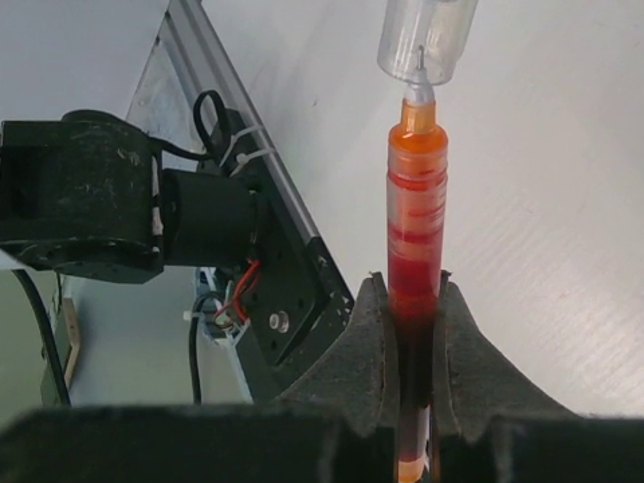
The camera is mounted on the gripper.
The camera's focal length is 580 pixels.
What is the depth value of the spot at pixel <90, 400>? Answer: 0.712 m, roughly.
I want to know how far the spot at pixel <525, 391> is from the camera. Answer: That's 0.078 m.
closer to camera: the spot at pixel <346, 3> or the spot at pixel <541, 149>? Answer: The spot at pixel <541, 149>, it seems.
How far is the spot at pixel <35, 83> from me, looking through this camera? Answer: Approximately 0.632 m.
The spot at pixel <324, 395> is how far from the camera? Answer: That's 0.080 m.
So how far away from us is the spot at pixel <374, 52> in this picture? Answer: Maybe 0.335 m.
